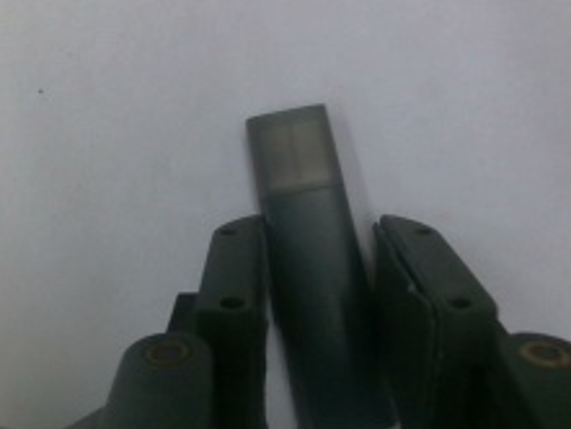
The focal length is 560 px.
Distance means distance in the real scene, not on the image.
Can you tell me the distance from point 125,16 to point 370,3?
0.165 ft

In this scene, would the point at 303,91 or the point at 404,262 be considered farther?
the point at 303,91

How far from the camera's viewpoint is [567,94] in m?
0.112

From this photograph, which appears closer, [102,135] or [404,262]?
[404,262]

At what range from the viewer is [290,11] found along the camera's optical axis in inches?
4.54

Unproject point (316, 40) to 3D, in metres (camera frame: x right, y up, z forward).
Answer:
(0.006, 0.035, 0.115)

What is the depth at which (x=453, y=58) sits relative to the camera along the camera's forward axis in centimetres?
11.4

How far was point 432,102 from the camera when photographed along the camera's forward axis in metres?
0.113

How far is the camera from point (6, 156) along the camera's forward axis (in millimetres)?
114

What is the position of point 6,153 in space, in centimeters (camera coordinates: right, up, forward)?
(-5.7, 1.3, 11.4)

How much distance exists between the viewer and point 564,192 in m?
0.111

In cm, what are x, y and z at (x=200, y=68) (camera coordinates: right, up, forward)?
(-1.7, 3.0, 11.5)

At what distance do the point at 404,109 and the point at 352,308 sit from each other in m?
0.044

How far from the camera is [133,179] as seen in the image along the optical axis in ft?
0.371

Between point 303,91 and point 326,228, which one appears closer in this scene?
point 326,228

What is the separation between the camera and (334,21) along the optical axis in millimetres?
115

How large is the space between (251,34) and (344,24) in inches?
0.75

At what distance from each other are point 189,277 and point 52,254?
0.093ft

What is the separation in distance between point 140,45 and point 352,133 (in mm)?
47

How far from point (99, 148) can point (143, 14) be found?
1.15 inches

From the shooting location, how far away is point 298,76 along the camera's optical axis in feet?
0.375
